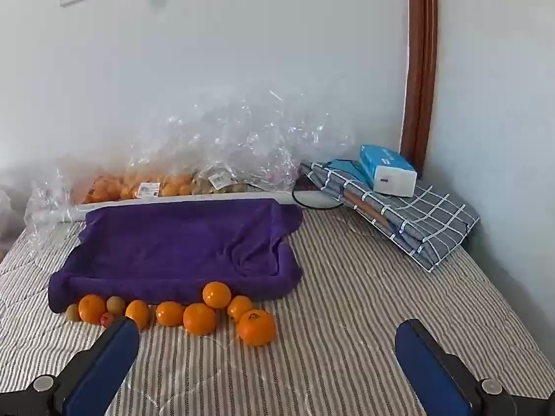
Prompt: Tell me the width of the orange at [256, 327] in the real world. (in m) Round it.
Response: It measures about 0.04 m.

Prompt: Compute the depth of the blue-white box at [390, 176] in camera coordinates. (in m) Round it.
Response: I'd estimate 0.54 m.

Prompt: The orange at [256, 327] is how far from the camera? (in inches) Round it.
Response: The orange at [256, 327] sits about 13 in away.

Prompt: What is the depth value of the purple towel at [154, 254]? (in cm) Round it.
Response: Maybe 47 cm.

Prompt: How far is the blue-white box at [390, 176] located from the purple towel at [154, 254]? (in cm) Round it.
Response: About 44 cm, straight-line.

